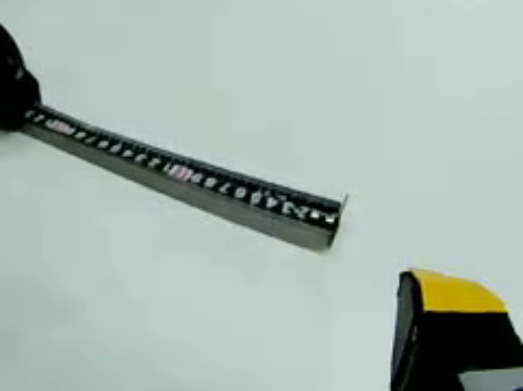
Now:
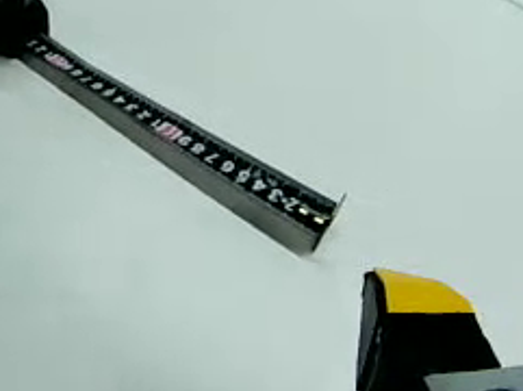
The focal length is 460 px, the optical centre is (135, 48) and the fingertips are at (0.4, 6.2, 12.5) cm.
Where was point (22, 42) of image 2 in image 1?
[20, 114]
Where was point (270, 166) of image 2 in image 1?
[276, 183]
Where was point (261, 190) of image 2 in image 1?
[274, 206]
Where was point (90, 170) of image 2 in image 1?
[103, 218]
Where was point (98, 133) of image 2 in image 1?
[109, 184]
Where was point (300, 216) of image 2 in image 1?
[313, 220]
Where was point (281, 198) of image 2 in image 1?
[293, 209]
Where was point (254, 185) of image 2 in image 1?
[267, 203]
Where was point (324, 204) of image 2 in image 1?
[331, 205]
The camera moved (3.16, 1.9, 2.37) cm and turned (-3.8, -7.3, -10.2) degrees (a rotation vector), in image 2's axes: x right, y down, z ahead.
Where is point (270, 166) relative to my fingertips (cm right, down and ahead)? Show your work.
In image 1: (276, 183)
Lens distortion: noticeable, but triangulation still works here
With the camera's turn undone = (276, 183) rotated by (3.8, 7.3, 10.2) degrees = (315, 184)
Parallax in x = 315 - 270 = 45 px
Pixels from centre = 315 - 135 = 180 px
Depth = (focal length × move right - pixels from centre × move ahead) / parallax = (460 × 3.16 - 180 × 2.37) / 45 = (1453.6 - 426.6) / 45 = 1027 / 45 = 22.8 cm
Right of the camera ≈ 7.0 cm
Down from the camera ≈ 6.1 cm
From the fingertips = (right, down, depth) - fingertips = (7.0, 6.1, 22.8) - (0.4, 6.2, 12.5) = (6.6, -0.1, 10.3) cm
Between the fingers? no
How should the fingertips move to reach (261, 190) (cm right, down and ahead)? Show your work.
In image 1: (274, 206)
Lens distortion: noticeable, but triangulation still works here
With the camera's turn undone = (274, 206) rotated by (3.8, 7.3, 10.2) degrees = (308, 206)
Parallax in x = 308 - 261 = 47 px
Pixels from centre = 308 - 135 = 173 px
Depth = (focal length × move right - pixels from centre × move ahead) / parallax = (460 × 3.16 - 173 × 2.37) / 47 = (1453.6 - 410.01) / 47 = 1043.59 / 47 = 22.2 cm
Right of the camera ≈ 6.4 cm
Down from the camera ≈ 7.2 cm
From the fingertips = (right, down, depth) - fingertips = (6.4, 7.2, 22.2) - (0.4, 6.2, 12.5) = (6.0, 1.0, 9.7) cm
Between the fingers? no
